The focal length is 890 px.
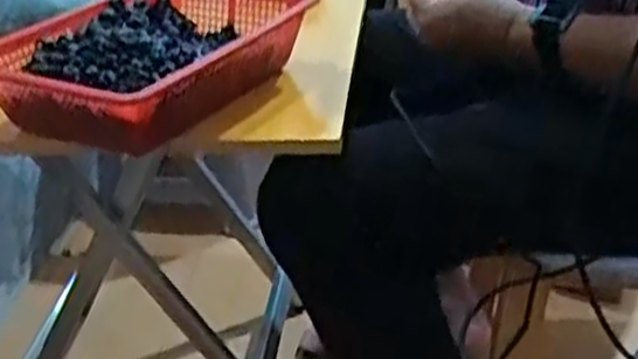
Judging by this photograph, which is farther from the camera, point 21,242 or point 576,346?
point 21,242

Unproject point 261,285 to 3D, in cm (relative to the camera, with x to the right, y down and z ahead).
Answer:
(-9.2, 17.0, 142.5)

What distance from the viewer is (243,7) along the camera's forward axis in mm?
1005

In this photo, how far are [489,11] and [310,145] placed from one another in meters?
0.213

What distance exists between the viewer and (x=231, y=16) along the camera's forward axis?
1012mm

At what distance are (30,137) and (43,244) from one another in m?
0.817

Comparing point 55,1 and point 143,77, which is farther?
point 55,1

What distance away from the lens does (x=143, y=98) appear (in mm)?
743

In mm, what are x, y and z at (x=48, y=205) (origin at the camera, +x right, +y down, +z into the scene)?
(-495, 47, 1628)

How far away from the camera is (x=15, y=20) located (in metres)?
1.124

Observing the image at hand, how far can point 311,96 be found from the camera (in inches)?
41.57

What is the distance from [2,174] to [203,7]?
0.686 m

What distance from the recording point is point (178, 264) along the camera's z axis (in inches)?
58.24

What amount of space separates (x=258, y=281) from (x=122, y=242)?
15.10 inches

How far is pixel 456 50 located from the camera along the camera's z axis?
3.113 ft

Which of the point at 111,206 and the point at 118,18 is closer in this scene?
the point at 118,18

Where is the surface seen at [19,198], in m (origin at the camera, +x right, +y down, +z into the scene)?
(-0.529, 0.033, 1.568)

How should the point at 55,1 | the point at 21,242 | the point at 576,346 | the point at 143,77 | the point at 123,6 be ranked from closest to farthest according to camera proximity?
the point at 143,77 < the point at 123,6 < the point at 55,1 < the point at 576,346 < the point at 21,242

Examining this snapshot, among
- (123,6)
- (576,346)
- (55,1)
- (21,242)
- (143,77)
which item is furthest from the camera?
(21,242)

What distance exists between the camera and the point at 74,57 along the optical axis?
0.827 meters

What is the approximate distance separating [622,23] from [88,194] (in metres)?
0.610

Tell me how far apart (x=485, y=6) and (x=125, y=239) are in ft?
1.676

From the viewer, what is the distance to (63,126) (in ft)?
2.760
